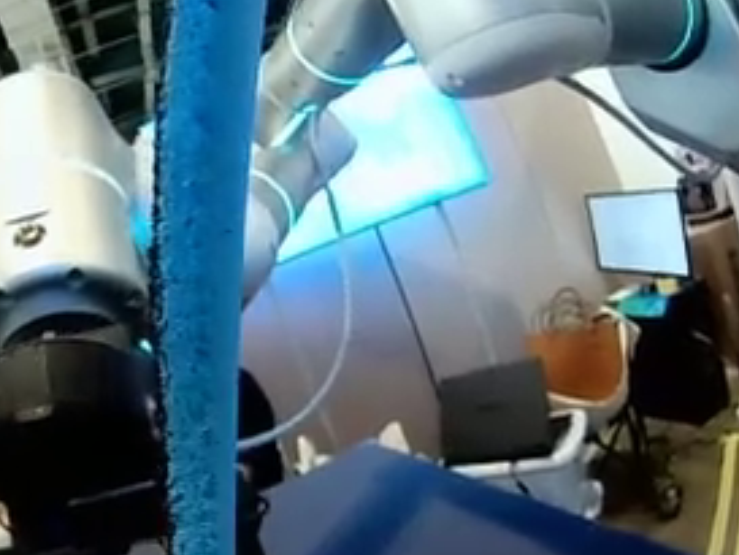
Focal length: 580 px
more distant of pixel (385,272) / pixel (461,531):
Pixel (385,272)
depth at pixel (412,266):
2.3 meters
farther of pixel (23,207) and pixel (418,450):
Pixel (418,450)
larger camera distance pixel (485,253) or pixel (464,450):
Pixel (485,253)
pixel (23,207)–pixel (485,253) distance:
2.3 meters
